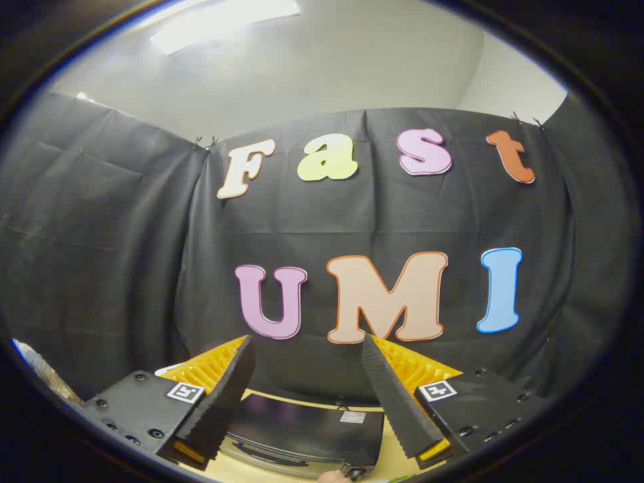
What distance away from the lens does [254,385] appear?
0.69 metres

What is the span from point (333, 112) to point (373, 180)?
18.88 inches

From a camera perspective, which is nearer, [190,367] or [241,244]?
[190,367]

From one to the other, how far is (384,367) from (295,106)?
1210 millimetres

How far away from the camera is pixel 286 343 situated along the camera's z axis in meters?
0.70

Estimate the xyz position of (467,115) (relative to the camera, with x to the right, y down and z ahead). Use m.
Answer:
(0.649, -0.652, 0.648)

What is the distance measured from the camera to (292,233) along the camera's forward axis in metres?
0.77

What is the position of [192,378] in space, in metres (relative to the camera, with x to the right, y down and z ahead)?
(-0.060, 0.073, 0.070)

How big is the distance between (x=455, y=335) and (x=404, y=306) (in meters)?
0.21

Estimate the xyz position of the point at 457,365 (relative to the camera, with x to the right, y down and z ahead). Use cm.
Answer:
(44.0, 44.4, 49.3)

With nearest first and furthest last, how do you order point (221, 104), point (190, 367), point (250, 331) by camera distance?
point (190, 367)
point (250, 331)
point (221, 104)

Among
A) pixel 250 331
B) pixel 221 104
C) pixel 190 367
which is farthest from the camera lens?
pixel 221 104

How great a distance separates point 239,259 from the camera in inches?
32.56

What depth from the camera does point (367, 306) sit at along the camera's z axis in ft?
2.09

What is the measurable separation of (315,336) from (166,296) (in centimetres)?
66.1

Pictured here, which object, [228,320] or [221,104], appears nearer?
[228,320]

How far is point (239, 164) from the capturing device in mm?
945

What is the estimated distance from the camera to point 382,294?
2.063ft

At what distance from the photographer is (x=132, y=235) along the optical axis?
0.66 metres

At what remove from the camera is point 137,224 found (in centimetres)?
68.5

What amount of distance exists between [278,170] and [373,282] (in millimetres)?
627

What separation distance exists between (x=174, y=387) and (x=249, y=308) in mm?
784

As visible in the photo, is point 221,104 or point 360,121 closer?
point 360,121
